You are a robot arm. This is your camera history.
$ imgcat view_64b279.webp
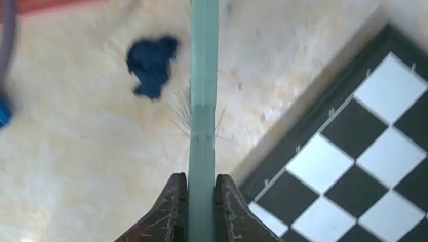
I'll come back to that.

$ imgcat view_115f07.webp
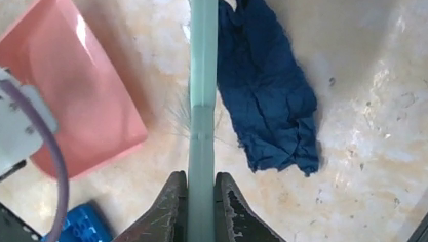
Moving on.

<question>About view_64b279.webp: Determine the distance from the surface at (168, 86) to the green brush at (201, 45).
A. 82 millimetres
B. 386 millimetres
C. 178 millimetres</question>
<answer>C</answer>
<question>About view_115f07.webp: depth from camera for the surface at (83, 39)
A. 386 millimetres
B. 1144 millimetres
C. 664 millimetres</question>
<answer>A</answer>
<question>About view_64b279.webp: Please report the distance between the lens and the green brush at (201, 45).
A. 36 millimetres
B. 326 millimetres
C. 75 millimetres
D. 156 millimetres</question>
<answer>D</answer>
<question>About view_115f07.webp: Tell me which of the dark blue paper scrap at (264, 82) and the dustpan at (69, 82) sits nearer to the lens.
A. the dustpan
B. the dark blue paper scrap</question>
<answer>B</answer>
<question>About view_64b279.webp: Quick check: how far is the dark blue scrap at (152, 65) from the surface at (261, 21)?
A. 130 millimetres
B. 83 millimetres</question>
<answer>B</answer>
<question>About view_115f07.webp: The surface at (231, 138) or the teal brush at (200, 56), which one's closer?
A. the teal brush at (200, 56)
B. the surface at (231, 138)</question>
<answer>A</answer>
